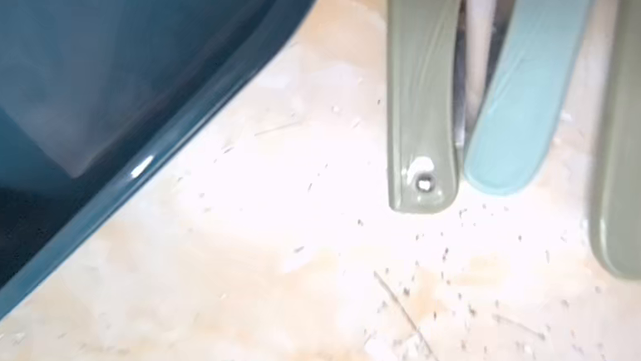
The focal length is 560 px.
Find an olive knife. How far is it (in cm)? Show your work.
Pixel: (420, 32)
Edges: (386, 28), (459, 33)
Size in the image = √((459 - 386)² + (33 - 28)²) = 73 px
Real size ≈ 2.1 cm
Depth = focal length × real size / size in the image = 560 × 2.1 / 73 = 16.1 cm
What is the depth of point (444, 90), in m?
0.168
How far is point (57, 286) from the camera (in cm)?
23.6
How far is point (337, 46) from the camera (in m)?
0.174
